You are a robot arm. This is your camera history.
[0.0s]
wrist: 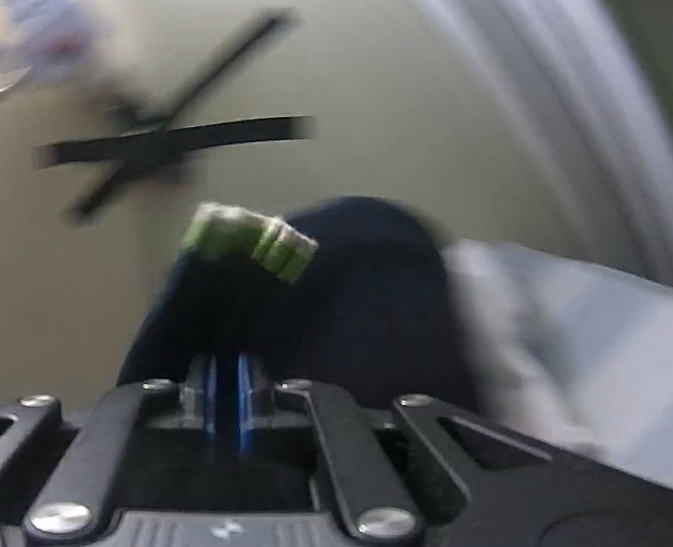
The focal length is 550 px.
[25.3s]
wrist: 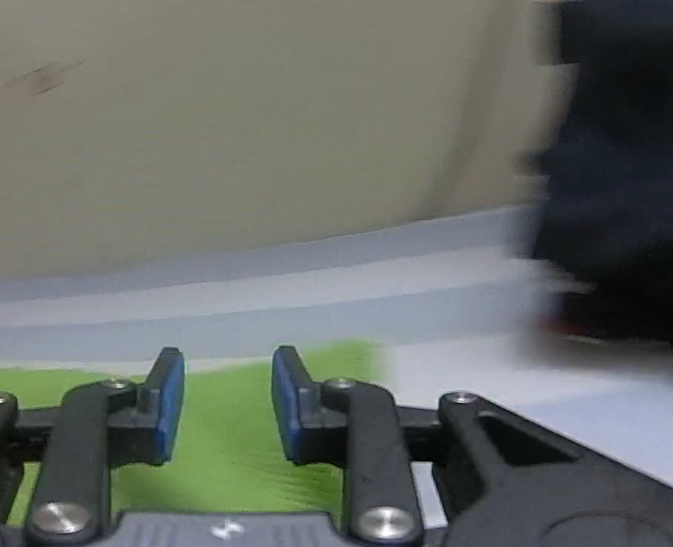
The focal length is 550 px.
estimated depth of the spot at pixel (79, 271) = 54.3 centimeters
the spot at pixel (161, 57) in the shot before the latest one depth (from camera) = 38.0 centimeters
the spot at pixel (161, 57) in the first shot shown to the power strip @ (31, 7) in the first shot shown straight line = 10.9 centimeters
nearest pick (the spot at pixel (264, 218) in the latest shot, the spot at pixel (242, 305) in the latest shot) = the spot at pixel (242, 305) in the latest shot
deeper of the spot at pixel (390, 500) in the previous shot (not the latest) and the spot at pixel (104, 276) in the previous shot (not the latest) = the spot at pixel (104, 276) in the previous shot (not the latest)
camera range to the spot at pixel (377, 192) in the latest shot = 44.8 centimeters
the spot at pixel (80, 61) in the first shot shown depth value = 33.2 centimeters
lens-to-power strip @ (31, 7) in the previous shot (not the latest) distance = 31.2 centimeters
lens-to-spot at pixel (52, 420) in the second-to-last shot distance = 7.6 centimeters
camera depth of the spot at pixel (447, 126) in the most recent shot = 41.5 centimeters
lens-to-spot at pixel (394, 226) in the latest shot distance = 45.9 centimeters
